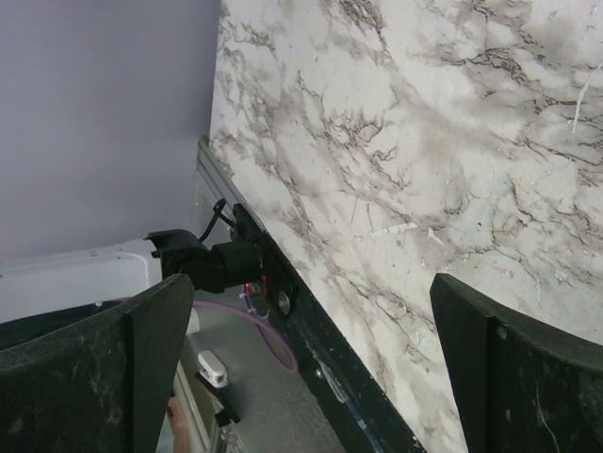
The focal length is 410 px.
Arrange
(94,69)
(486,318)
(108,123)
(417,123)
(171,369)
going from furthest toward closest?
(108,123) → (94,69) → (417,123) → (171,369) → (486,318)

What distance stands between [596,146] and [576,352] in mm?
181

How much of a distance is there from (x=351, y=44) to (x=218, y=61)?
1.099ft

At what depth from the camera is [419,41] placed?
0.297 m

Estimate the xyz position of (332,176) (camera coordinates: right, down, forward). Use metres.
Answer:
(0.032, -0.052, 0.420)

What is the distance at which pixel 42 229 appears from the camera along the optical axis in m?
0.730

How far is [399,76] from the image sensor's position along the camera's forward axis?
32.0 centimetres

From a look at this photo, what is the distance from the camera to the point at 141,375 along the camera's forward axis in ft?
0.359

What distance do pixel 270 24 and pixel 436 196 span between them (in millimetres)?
311

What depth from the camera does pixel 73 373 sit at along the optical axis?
0.267 feet

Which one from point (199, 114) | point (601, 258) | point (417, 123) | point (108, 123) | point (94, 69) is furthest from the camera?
point (199, 114)

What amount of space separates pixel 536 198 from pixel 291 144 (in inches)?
11.82

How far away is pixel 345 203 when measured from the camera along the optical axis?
407 mm

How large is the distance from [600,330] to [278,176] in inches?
15.13

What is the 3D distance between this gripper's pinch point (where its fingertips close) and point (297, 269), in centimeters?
36.8

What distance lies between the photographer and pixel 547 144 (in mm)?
227

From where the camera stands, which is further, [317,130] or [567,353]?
[317,130]

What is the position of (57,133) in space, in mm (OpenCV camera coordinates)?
(-374, -142, 648)

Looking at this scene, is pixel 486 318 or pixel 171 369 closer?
pixel 486 318

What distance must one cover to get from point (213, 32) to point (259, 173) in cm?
26.4

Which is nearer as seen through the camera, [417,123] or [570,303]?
[570,303]

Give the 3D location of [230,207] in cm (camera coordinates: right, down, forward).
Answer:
(-11.6, -3.2, 68.2)

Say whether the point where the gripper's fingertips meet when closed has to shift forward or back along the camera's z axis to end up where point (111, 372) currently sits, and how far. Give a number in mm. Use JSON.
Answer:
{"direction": "back", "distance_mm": 54}

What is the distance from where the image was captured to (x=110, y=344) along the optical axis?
9.5cm

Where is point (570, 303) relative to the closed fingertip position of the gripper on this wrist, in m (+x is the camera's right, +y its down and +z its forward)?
(0.155, 0.026, 0.078)

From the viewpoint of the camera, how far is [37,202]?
698mm

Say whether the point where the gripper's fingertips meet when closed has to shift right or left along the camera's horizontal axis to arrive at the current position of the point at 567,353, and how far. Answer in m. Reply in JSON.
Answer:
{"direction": "right", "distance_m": 0.046}
